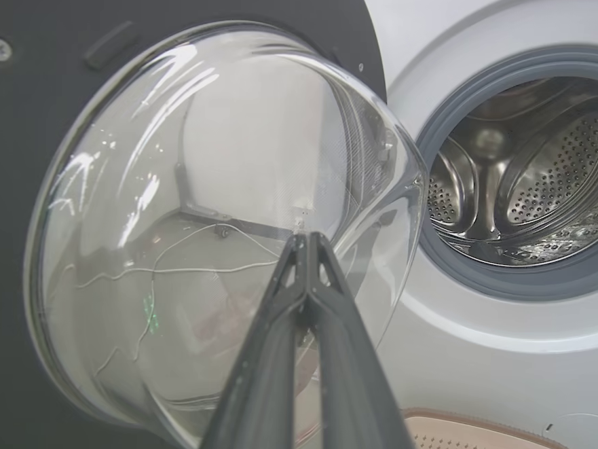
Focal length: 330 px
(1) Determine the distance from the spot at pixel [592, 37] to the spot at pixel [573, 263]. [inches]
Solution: 12.0 inches
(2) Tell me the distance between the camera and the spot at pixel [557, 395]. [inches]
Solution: 19.8 inches
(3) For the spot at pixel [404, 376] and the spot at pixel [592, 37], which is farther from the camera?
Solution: the spot at pixel [404, 376]
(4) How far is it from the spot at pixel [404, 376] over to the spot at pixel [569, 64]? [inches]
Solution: 20.5 inches
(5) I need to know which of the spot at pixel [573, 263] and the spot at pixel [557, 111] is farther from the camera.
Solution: the spot at pixel [557, 111]
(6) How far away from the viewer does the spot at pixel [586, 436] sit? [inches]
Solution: 20.4 inches
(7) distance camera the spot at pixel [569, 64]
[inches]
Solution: 14.0 inches
